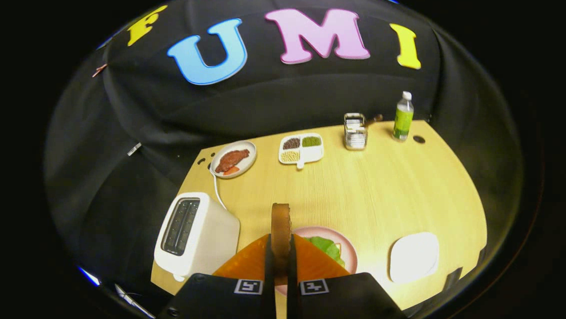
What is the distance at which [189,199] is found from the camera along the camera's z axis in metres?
0.298

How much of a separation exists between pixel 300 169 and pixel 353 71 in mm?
480

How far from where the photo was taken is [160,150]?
2.407ft

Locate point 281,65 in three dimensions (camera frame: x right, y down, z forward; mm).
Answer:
(-7, -390, 506)

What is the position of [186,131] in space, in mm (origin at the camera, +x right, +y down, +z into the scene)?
(-482, -169, 712)

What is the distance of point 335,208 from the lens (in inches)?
15.04

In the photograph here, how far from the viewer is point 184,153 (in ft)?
2.647

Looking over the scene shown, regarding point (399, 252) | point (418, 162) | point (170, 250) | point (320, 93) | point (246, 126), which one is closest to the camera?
point (170, 250)

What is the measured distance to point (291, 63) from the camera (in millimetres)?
498

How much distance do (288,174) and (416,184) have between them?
0.402 meters

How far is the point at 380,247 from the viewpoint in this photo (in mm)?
270

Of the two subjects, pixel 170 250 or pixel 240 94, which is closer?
pixel 170 250

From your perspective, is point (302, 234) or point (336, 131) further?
point (336, 131)

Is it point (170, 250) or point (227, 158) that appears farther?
point (227, 158)

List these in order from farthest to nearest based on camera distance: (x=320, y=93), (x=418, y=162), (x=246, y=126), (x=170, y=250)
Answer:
1. (x=246, y=126)
2. (x=320, y=93)
3. (x=418, y=162)
4. (x=170, y=250)

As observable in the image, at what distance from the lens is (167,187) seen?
0.786 metres

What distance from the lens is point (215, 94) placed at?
57.7cm

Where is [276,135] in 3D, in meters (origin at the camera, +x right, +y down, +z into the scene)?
(-0.027, -0.118, 0.701)

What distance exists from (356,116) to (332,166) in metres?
0.224

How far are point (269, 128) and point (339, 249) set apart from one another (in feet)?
1.951

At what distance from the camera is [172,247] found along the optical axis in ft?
0.686

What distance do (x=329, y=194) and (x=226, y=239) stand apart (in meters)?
0.289

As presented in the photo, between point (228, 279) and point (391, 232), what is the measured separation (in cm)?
38.4
